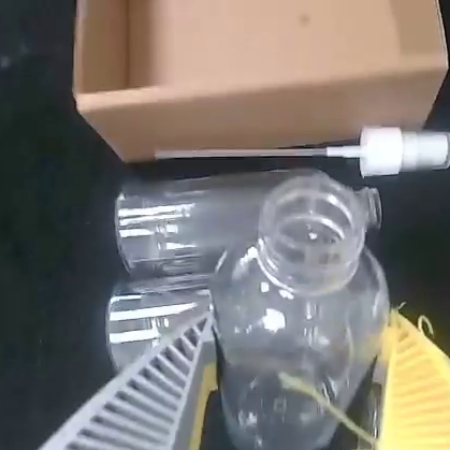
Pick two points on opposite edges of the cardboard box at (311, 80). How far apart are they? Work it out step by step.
True span ~ 14.7 cm
Opposite edges: (74, 80), (443, 80)
Apparent span = 443 - 74 = 369 px
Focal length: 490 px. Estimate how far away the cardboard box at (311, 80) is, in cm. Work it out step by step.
Distance = focal length * true span / apparent span = 490 * 14.7 / 369 = 19.5 cm
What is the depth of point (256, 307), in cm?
10.3
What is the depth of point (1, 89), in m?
0.282
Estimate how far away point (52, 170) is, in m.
0.263
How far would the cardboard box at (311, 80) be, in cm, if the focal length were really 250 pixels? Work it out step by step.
Distance = focal length * true span / apparent span = 250 * 14.7 / 369 = 10.0 cm
